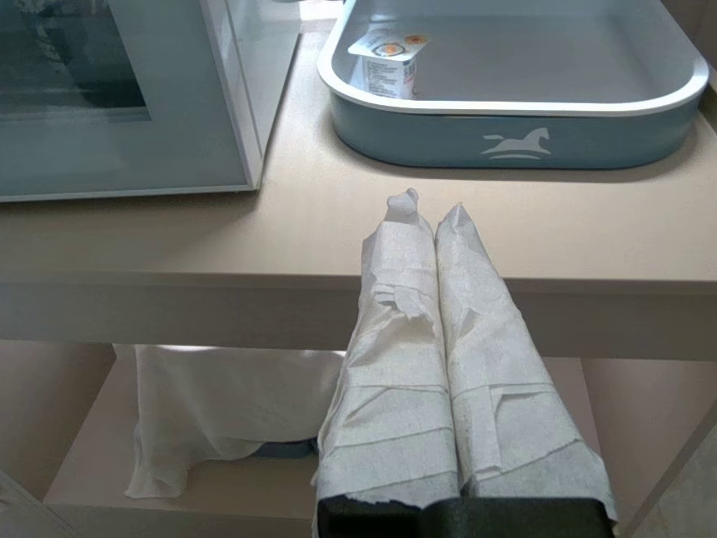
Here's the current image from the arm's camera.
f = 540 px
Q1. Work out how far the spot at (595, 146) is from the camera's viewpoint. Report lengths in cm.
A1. Around 43.5 centimetres

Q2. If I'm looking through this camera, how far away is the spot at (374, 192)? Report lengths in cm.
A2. Around 45.1 centimetres

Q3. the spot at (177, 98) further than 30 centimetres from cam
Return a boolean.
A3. True

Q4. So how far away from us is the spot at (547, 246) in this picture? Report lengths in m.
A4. Around 0.393 metres

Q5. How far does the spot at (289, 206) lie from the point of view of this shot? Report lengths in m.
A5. Around 0.445 metres

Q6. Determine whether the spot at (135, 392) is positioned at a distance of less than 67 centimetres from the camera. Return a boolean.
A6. False

